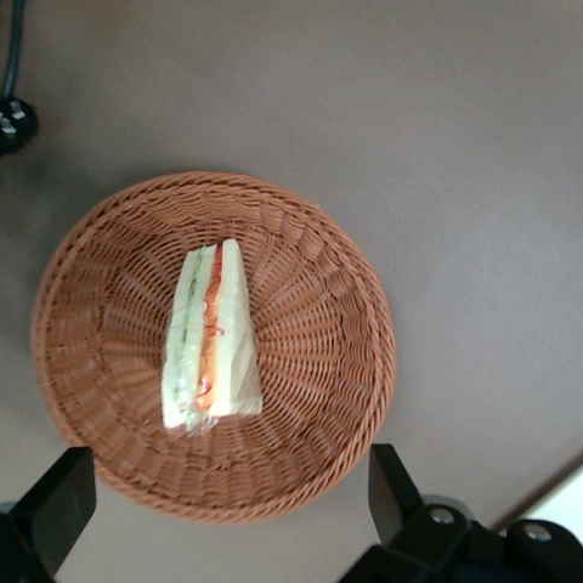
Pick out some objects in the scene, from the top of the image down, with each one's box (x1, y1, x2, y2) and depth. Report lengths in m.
1. brown wicker basket: [32, 172, 395, 522]; 0.409 m
2. wrapped sandwich: [162, 239, 262, 431]; 0.317 m

